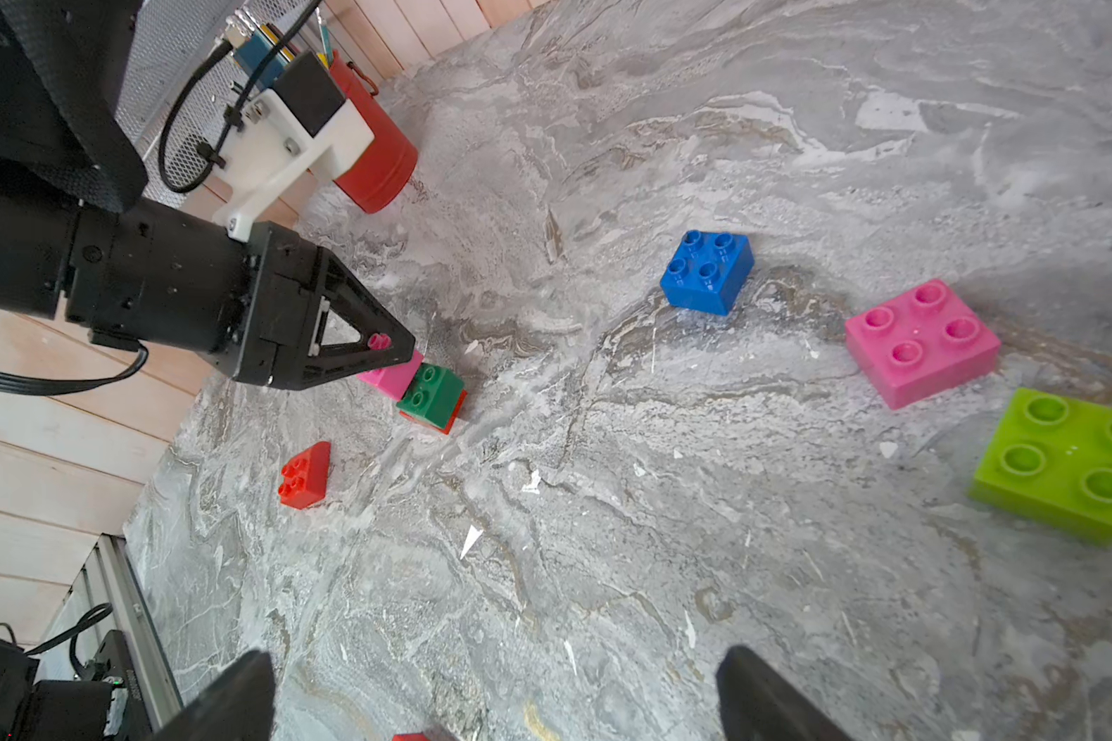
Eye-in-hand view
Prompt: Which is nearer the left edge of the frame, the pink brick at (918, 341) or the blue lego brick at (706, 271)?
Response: the blue lego brick

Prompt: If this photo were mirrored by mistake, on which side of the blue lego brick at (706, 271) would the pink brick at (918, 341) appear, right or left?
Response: left

